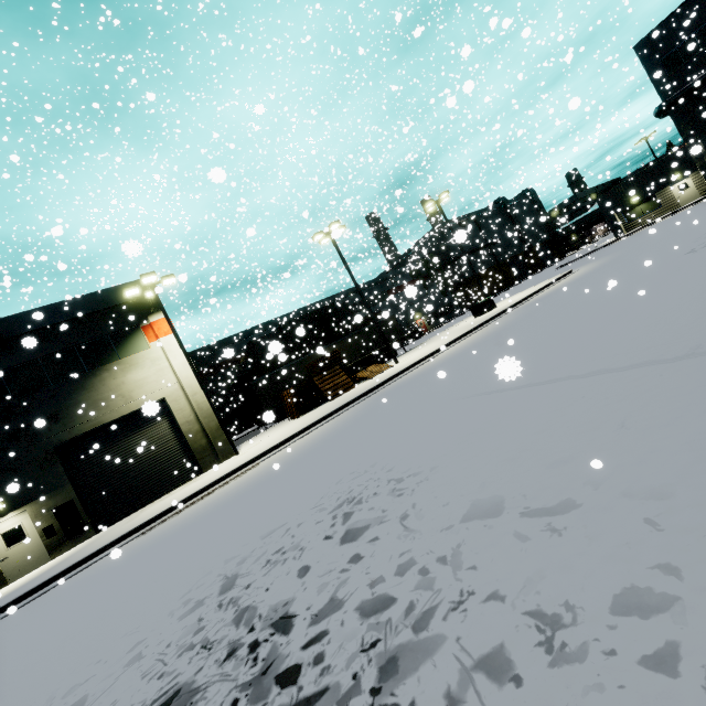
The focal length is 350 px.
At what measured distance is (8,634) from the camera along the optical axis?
25.8 feet

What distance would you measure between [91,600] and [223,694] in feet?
21.6

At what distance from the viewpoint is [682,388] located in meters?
3.71

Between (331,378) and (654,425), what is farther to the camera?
(331,378)

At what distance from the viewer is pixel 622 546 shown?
89.9 inches

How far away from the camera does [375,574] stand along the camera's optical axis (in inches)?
130

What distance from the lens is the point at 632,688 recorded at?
1.57 metres

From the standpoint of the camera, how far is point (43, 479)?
52.3ft

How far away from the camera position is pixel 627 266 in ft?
49.3

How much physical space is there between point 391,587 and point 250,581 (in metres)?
2.28

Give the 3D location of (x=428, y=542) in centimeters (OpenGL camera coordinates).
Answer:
(72, -181, -338)

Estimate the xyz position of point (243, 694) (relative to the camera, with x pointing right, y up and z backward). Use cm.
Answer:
(-84, -261, -270)

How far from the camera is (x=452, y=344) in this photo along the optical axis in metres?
19.2

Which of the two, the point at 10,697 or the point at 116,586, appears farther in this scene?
the point at 116,586

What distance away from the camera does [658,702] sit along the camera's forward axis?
1.50m

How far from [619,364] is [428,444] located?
3.09 metres

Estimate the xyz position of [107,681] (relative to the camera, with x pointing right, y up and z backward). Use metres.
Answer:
(-2.68, -3.59, -3.86)

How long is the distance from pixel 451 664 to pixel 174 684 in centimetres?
273

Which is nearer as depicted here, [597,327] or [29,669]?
[29,669]

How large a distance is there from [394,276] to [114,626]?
48.6 m

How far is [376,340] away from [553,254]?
6235cm

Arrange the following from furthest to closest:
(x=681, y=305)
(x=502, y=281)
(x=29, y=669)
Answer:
(x=502, y=281) > (x=681, y=305) > (x=29, y=669)

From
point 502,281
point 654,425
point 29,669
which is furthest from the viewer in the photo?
point 502,281
